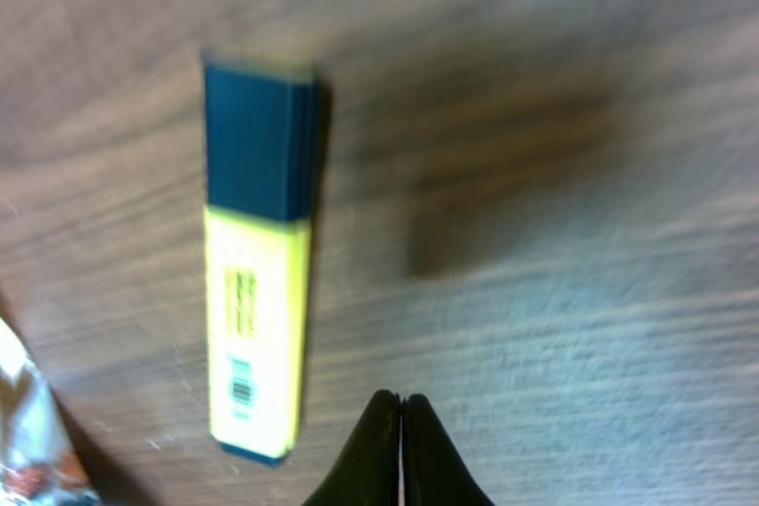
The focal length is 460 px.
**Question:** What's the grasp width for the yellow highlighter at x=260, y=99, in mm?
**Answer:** 24 millimeters

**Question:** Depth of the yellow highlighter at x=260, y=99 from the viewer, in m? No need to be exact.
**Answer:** 0.10 meters

